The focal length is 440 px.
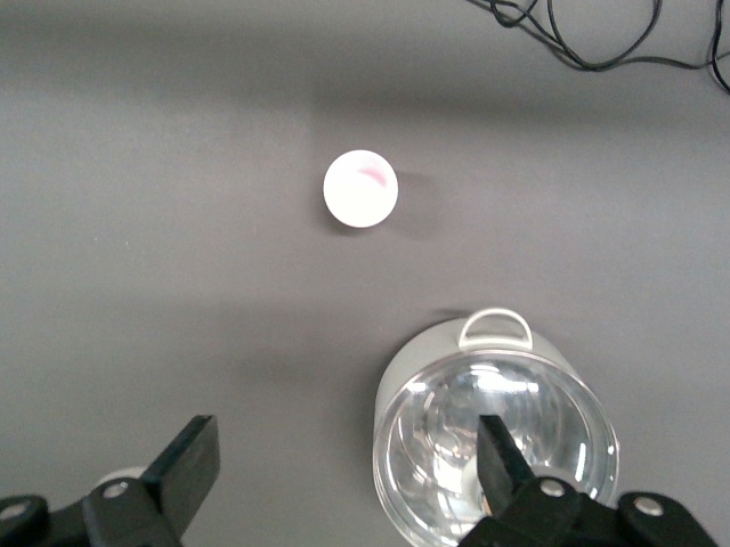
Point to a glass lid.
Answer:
(443, 424)

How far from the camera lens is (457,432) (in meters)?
0.54

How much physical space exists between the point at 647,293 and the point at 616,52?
0.28 meters

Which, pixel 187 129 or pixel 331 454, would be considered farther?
pixel 331 454

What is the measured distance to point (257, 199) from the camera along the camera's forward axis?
0.55 metres

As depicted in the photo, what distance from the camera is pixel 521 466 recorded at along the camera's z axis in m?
0.12

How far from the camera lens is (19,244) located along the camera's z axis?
1.907 ft

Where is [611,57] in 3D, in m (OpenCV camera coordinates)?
(0.277, -0.248, 0.497)

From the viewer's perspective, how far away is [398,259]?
0.55m

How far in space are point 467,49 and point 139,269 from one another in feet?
1.60

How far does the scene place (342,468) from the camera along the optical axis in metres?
0.59

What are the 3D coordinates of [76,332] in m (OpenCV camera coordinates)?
(-0.395, 0.077, 0.593)

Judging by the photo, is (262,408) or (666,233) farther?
(262,408)

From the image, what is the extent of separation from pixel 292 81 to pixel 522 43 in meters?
0.27

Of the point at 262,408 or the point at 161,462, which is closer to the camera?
the point at 161,462

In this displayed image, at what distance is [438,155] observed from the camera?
52.6 centimetres

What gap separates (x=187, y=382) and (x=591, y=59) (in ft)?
2.10

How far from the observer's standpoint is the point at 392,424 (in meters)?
0.45
